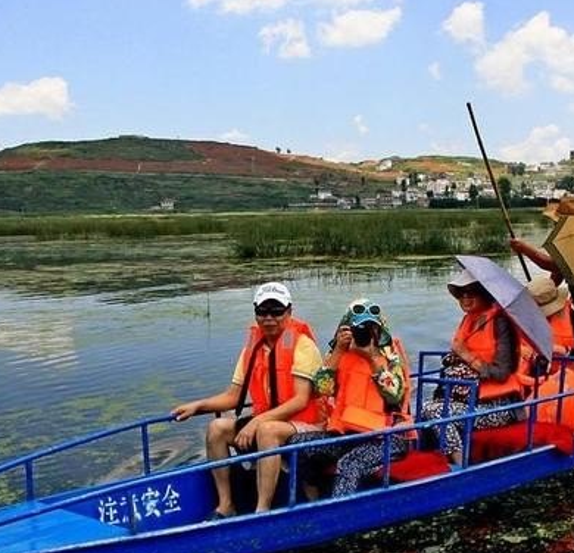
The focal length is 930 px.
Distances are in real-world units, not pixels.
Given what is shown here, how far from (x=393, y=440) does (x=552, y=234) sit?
4550mm

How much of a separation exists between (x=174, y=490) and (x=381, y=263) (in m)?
22.3

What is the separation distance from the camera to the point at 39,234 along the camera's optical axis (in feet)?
167

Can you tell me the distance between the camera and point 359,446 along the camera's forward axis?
738cm

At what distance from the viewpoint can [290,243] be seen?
37144 mm

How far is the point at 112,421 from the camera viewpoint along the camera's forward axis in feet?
37.4

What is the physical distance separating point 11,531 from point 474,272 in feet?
13.1

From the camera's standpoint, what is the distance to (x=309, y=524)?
22.9 feet

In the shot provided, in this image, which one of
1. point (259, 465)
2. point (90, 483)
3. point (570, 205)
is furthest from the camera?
point (570, 205)

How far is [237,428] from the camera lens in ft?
24.6

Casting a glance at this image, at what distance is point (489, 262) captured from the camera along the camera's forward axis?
794 centimetres

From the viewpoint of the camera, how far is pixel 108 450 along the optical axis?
394 inches

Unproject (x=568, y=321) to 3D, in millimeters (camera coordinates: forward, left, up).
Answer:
(10063, -3074, -490)

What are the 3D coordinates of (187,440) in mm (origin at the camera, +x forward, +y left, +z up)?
(10498, 1110, -1839)

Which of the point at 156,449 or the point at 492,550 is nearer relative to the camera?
the point at 492,550

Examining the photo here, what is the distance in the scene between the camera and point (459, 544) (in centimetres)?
734

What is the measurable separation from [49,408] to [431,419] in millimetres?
6111

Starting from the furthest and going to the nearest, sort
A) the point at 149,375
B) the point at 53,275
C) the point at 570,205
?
the point at 53,275, the point at 149,375, the point at 570,205

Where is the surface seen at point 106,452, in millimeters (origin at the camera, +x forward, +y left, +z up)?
(9965, 1907, -1864)

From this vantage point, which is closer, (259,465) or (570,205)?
(259,465)

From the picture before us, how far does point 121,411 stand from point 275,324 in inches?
213

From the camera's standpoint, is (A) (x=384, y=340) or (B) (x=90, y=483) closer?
(A) (x=384, y=340)

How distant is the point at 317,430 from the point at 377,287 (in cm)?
1591
